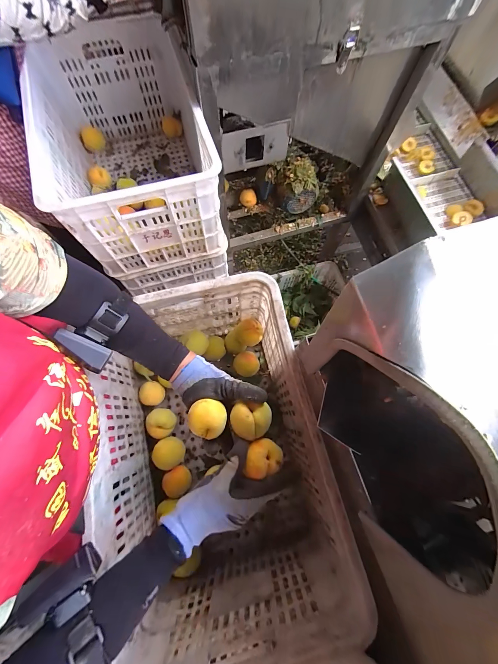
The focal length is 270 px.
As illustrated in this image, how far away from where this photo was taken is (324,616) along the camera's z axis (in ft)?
1.188

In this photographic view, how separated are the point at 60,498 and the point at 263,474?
230 mm

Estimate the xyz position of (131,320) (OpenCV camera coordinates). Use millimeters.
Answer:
(-165, -16, 375)

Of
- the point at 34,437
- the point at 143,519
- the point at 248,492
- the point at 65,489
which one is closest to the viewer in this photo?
the point at 34,437

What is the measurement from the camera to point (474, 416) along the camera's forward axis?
0.136m

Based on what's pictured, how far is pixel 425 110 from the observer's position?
1.262 meters

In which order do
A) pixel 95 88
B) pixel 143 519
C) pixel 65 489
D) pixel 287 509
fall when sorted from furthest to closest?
pixel 95 88, pixel 287 509, pixel 143 519, pixel 65 489

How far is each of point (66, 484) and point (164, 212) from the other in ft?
1.780

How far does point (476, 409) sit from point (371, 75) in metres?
1.179

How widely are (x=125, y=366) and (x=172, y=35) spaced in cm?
73.7

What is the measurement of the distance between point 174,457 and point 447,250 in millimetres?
632

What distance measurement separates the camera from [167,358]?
0.400 metres

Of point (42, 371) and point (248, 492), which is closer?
point (42, 371)

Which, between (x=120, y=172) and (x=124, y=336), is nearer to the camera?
(x=124, y=336)

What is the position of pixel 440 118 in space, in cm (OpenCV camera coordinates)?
(88.4, -98.8, 123.8)

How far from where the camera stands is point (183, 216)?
0.634 m

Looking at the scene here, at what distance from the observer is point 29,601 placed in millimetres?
259

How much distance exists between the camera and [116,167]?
864 millimetres

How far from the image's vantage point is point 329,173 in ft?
4.084

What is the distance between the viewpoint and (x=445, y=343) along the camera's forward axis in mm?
144

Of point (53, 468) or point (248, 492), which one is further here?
point (248, 492)

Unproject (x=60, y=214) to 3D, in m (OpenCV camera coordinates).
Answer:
(-0.364, -0.227, 0.517)

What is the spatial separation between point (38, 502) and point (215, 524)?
0.665ft
